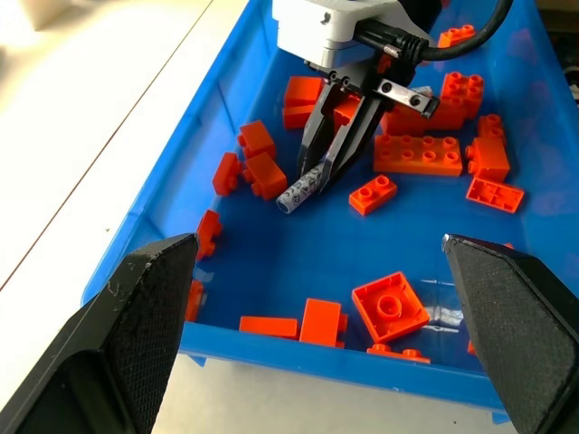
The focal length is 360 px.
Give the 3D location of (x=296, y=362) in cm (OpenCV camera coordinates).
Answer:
(0.3, 5.3, 13.4)

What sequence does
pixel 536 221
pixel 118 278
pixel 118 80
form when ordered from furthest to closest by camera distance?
1. pixel 118 80
2. pixel 536 221
3. pixel 118 278

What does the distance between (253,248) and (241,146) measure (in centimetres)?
8.9

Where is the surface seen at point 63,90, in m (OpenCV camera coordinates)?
(-0.222, -0.128, 0.347)

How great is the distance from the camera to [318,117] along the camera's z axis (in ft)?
0.80

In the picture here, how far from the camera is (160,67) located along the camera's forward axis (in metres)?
0.36

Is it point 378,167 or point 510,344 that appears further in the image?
point 378,167

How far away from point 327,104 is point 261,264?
118 mm

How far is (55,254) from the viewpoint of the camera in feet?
0.77

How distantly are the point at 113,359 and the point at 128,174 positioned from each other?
23.9cm

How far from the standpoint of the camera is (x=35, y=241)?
0.24 meters

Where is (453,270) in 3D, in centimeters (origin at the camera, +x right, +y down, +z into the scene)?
(4.4, 1.4, 9.5)

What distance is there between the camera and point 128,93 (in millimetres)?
337

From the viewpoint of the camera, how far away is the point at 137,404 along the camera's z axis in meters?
0.06

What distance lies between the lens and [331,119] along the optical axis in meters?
0.25

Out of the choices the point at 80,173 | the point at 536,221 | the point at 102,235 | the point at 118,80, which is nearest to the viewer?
the point at 536,221

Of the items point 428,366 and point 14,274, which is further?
point 14,274

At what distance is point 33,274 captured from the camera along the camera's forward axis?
0.23 m

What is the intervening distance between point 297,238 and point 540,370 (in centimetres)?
17.0

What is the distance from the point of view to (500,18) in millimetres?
154

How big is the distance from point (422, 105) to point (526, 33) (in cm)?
14.0

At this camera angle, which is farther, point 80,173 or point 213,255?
point 80,173

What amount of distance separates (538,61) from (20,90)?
449mm
